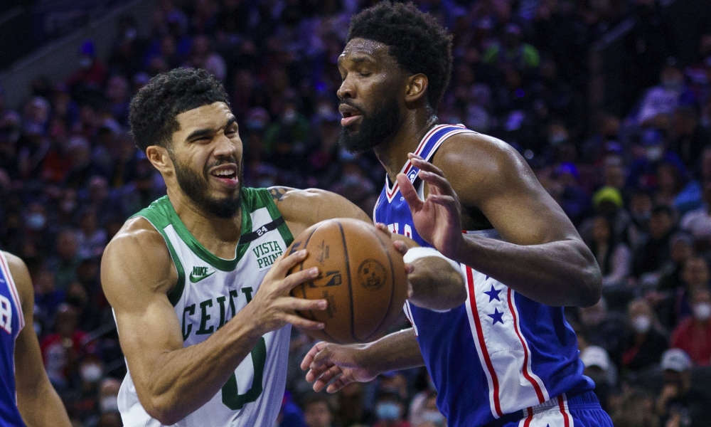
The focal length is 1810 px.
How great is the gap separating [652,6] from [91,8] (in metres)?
11.2

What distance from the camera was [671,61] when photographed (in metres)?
22.6

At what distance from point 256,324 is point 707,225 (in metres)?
11.5

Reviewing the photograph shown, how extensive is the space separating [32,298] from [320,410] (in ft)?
19.9

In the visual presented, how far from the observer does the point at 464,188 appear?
617cm

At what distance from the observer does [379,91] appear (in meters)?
7.27

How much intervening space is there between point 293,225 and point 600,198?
1046 centimetres

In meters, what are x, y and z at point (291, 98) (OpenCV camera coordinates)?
(-0.85, -1.52, 24.09)

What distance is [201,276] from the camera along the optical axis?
7.06 metres

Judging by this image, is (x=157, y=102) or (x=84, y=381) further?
(x=84, y=381)

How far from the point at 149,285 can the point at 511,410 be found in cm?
142

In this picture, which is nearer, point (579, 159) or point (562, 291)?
point (562, 291)

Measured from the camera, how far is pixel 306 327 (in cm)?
564

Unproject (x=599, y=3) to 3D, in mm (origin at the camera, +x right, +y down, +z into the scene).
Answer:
(3473, -2996, 25875)

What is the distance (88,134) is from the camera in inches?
993

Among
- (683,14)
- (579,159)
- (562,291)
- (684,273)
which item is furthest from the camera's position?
(683,14)

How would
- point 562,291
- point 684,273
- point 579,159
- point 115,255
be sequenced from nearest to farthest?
point 562,291, point 115,255, point 684,273, point 579,159

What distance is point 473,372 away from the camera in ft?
21.2

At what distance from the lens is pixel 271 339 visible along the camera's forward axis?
7.34 meters

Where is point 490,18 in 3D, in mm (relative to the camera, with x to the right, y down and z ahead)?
(1916, -2775, 25797)

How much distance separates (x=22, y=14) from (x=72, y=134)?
647 centimetres

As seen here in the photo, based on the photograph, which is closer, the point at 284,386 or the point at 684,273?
the point at 284,386

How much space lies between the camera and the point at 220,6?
29.7 m
